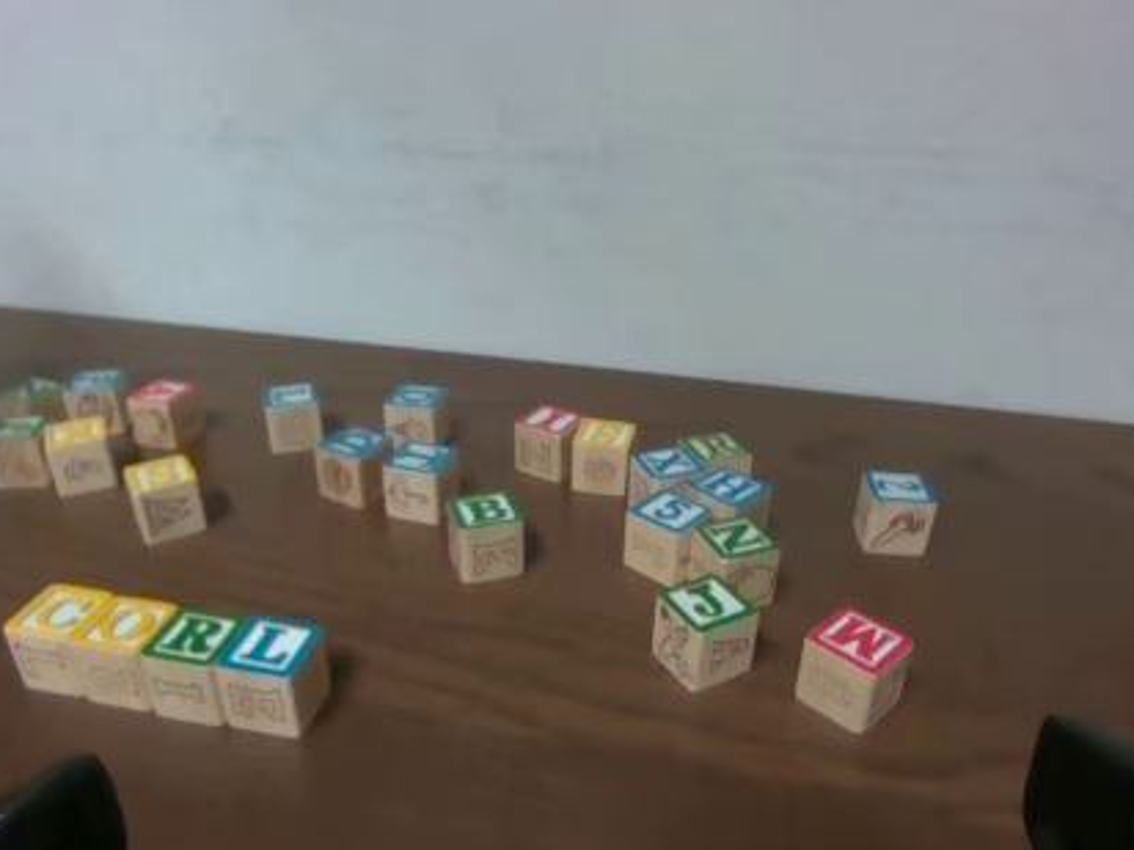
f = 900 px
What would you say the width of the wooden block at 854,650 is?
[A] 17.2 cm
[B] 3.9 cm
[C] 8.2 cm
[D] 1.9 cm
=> B
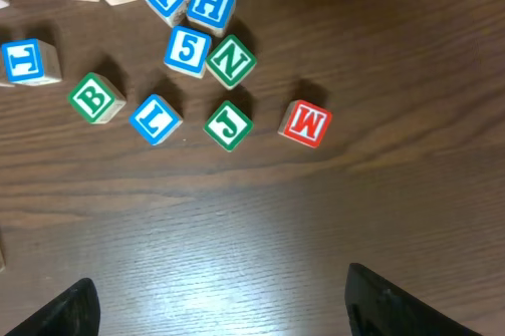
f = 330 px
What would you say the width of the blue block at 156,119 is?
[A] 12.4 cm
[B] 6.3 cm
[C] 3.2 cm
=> C
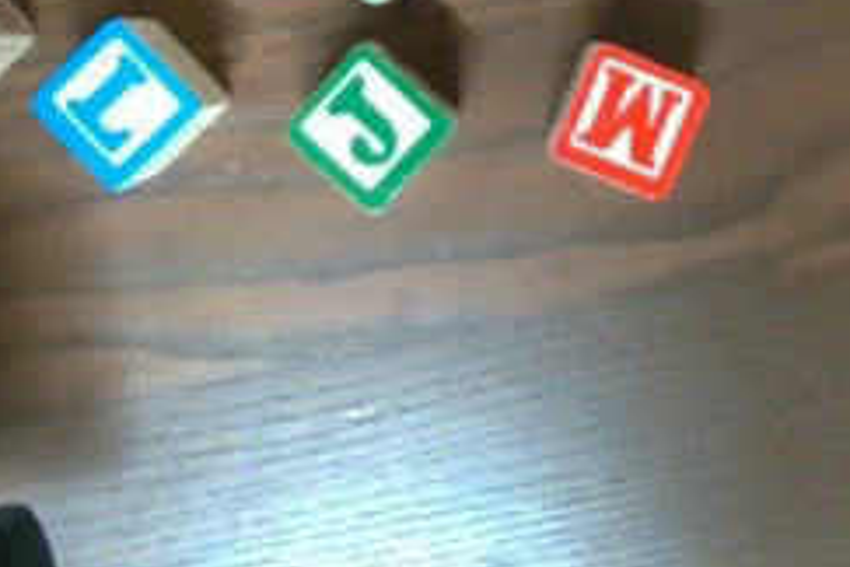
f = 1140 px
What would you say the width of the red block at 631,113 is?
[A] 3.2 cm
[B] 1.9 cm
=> A
